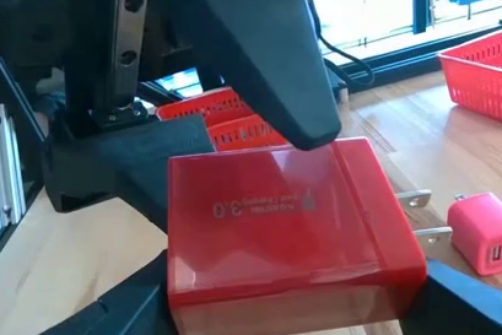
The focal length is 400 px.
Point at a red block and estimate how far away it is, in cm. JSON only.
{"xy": [281, 239], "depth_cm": 9.0}
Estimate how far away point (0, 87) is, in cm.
47.4
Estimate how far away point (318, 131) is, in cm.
8.6
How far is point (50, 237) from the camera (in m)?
0.41
